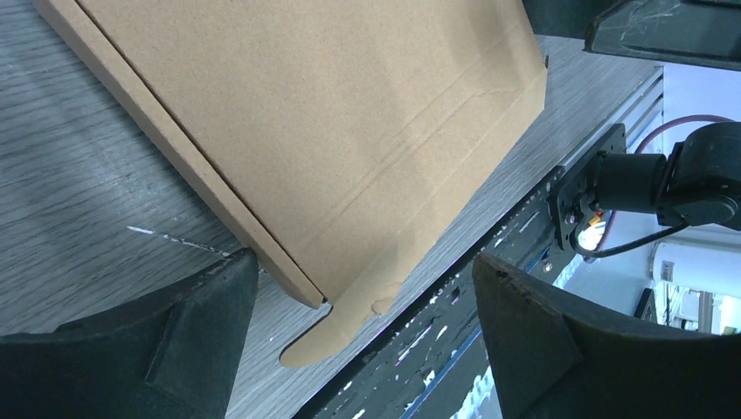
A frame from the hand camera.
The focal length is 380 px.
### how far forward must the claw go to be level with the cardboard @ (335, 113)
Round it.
4 cm or so.

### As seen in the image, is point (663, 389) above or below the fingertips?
In the image, point (663, 389) is below the fingertips.

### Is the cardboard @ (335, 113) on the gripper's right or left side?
For the cardboard @ (335, 113), it's left.

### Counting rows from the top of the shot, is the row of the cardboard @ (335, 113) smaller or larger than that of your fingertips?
The row number is smaller for the cardboard @ (335, 113).

